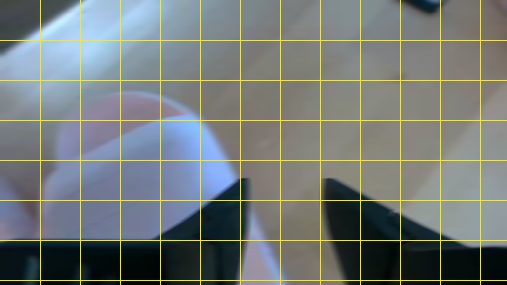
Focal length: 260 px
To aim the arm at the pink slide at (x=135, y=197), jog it 88 millimetres left and 33 millimetres down.
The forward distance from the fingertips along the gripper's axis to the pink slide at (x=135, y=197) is 47 millimetres.
